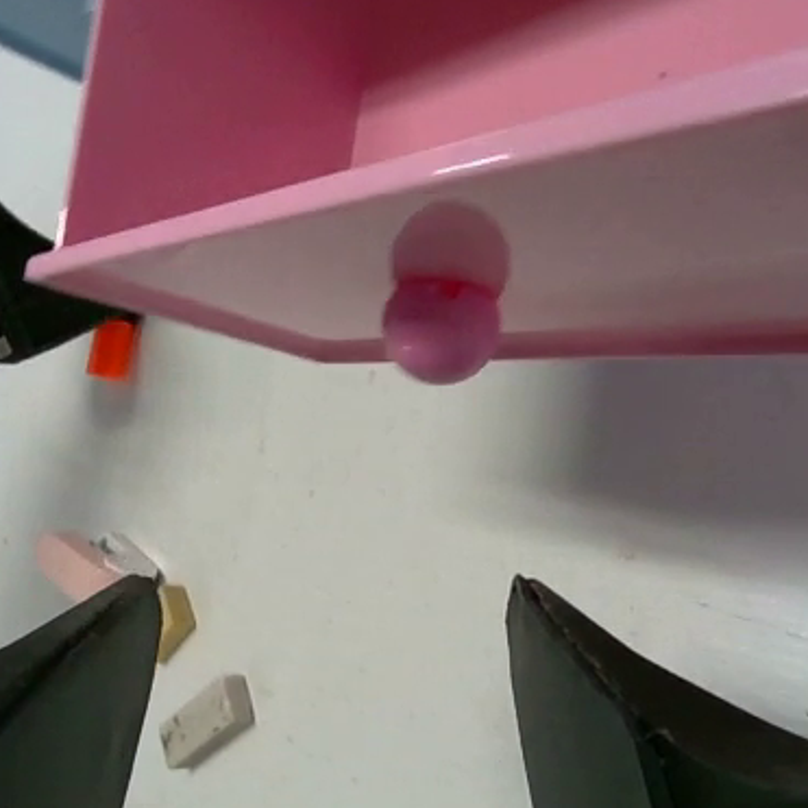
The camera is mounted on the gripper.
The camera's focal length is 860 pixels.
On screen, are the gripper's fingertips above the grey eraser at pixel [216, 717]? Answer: Yes.
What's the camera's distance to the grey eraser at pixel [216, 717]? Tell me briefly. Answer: Somewhere near 13.8 inches.
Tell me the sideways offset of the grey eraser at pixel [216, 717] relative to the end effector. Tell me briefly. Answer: About 2.2 inches left, I think.
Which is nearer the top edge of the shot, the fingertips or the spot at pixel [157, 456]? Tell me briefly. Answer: The spot at pixel [157, 456] is closer to the top edge than the fingertips.
